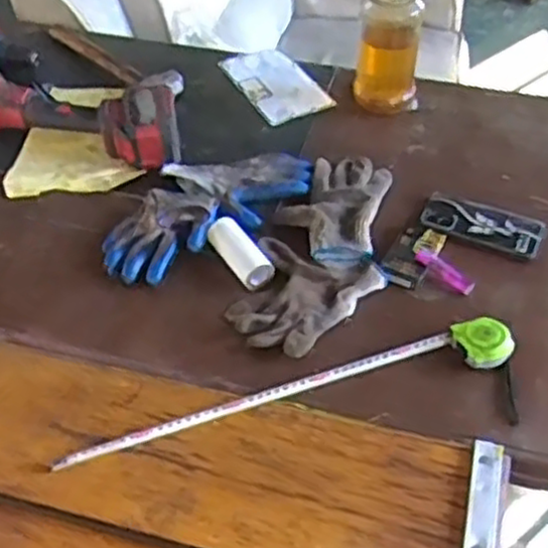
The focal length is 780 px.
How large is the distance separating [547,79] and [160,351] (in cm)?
211.4

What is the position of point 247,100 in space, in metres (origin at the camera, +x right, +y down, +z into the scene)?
(-0.044, -0.285, 1.264)

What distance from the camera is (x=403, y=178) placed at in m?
1.09

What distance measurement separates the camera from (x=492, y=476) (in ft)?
2.51

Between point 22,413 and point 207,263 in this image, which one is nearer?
point 22,413

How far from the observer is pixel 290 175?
1069 millimetres

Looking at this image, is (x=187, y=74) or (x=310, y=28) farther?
(x=310, y=28)

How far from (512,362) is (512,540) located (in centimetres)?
79.1

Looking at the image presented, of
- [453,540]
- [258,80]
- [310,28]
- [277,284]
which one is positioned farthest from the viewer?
[310,28]

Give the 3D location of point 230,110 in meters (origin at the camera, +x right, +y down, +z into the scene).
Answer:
(-0.071, -0.266, 1.252)

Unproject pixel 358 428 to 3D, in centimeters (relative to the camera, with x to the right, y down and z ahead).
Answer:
(8.9, 16.3, 82.4)

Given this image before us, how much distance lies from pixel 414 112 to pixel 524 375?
49.2 cm

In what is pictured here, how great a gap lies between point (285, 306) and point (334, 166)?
0.862 ft

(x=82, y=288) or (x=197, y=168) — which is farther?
(x=197, y=168)

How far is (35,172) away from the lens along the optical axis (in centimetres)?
111.6

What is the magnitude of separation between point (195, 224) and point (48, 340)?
0.23m

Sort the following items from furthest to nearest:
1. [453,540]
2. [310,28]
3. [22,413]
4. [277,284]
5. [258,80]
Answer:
[310,28] > [258,80] > [277,284] > [22,413] > [453,540]

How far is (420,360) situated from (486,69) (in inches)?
72.70

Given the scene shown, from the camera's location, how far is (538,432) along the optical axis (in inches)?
31.94

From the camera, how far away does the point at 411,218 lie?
1.11 meters

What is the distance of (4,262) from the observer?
0.98 meters

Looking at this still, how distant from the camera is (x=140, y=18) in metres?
1.56

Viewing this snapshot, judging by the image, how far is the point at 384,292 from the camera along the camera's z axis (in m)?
0.95
